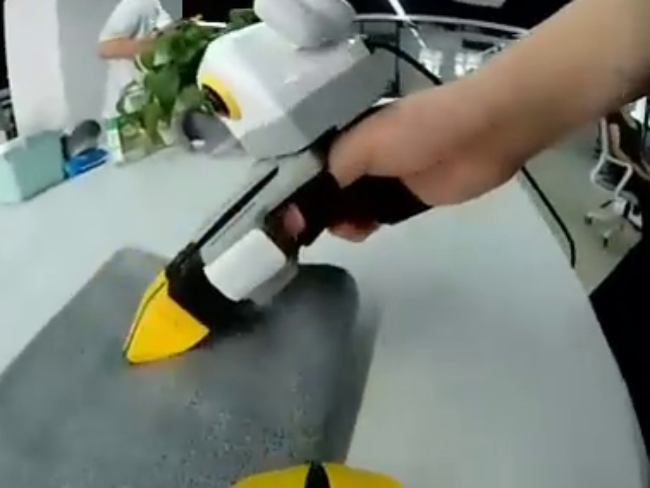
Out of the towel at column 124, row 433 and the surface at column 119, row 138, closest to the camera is the towel at column 124, row 433.
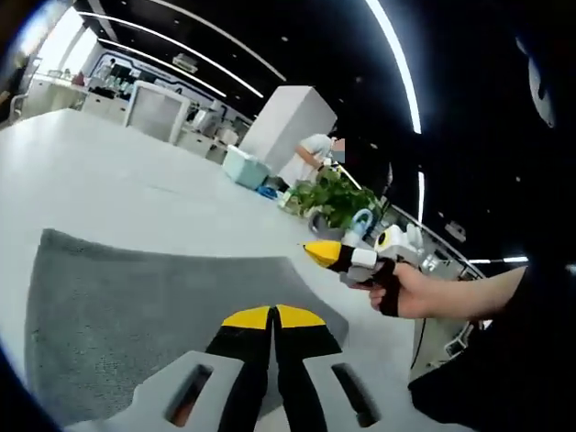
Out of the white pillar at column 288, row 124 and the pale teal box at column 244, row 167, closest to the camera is the pale teal box.
